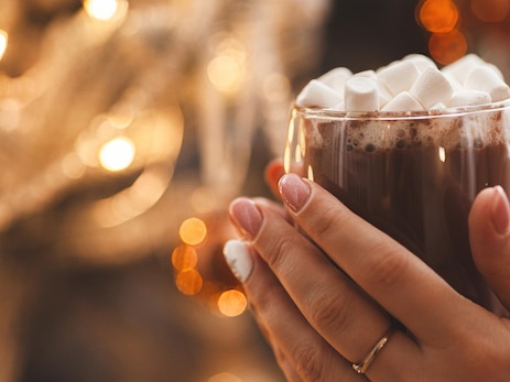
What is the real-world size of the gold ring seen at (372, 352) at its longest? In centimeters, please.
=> around 1.9 cm
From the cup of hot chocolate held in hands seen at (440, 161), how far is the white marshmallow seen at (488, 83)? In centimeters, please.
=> around 3.8 cm
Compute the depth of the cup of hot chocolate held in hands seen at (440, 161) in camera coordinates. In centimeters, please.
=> around 34.8 cm
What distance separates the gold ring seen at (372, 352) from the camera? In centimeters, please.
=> around 34.2 cm
